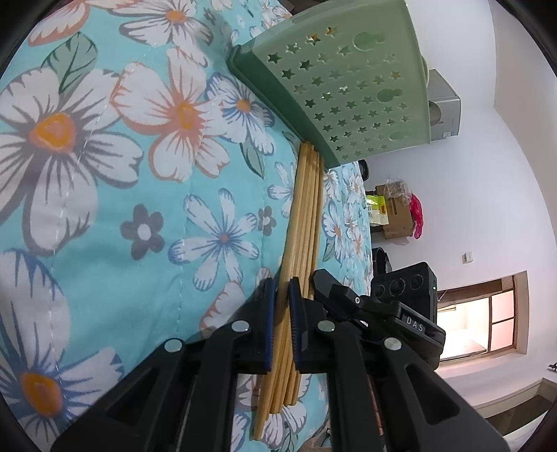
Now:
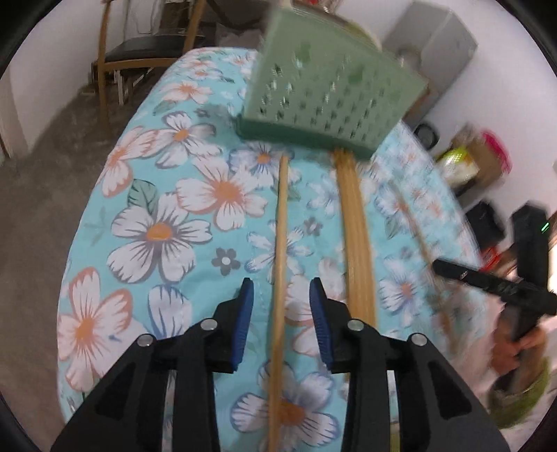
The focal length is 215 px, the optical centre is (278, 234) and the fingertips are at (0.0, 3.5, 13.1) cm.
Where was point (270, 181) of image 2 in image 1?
[242, 137]
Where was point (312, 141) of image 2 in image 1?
[294, 120]
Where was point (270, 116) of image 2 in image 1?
[277, 69]
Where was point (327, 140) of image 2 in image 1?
[307, 128]
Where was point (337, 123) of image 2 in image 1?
[330, 121]
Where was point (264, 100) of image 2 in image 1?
[289, 49]
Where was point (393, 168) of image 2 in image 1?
[341, 189]
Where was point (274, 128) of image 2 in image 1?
[270, 82]
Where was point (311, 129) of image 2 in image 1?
[302, 108]
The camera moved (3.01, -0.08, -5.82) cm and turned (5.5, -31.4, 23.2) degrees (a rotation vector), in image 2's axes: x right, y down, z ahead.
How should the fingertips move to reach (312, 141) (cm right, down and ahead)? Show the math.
Same point in image 1: (294, 120)
Lens distortion: too large to triangulate
Estimated depth ≈ 22.2 cm
Right of the camera ≈ 3.8 cm
Down from the camera ≈ -10.4 cm
From the fingertips = (right, down, depth) − fingertips = (3.8, -10.4, 22.2) − (0.0, 3.5, 13.1) = (3.8, -13.9, 9.1) cm
Between the fingers? no
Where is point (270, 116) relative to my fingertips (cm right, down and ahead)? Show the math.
Same point in image 1: (277, 69)
Lens distortion: too large to triangulate
Estimated depth ≈ 19.0 cm
Right of the camera ≈ -0.8 cm
Down from the camera ≈ -11.7 cm
From the fingertips = (right, down, depth) − fingertips = (-0.8, -11.7, 19.0) − (0.0, 3.5, 13.1) = (-0.8, -15.2, 5.9) cm
Between the fingers? no
